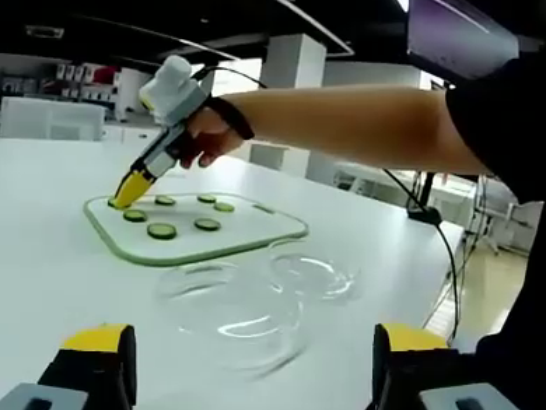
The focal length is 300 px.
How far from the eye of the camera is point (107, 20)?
3707mm

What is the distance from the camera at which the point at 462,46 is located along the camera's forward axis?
0.75 metres

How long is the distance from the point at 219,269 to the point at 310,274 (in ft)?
0.31

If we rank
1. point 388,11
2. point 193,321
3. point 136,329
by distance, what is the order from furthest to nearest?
point 388,11 > point 193,321 > point 136,329

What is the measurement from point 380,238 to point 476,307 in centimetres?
208.8

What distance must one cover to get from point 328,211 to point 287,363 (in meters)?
0.44

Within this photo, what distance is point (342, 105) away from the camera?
0.32 metres

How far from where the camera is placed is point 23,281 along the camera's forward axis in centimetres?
15.9

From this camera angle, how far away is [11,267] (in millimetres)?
167

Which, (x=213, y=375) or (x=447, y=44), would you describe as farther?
(x=447, y=44)

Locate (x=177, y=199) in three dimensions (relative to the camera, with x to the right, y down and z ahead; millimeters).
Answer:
(-152, -8, 456)

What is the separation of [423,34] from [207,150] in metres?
0.80

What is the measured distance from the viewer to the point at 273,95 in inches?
13.73

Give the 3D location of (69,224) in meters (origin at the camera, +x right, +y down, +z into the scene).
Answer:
(-0.226, 0.026, 0.275)

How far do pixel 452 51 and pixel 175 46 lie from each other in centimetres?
586.0

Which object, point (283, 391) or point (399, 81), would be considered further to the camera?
point (399, 81)

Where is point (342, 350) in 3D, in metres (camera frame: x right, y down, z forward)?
(0.049, 0.102, 0.187)

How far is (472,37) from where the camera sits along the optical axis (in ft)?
2.46

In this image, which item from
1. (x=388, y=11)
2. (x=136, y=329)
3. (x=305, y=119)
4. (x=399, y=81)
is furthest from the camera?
(x=399, y=81)

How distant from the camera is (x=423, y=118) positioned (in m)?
0.29

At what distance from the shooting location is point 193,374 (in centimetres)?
14.2

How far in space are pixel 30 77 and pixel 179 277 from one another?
6.35 metres

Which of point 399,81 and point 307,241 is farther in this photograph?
point 399,81
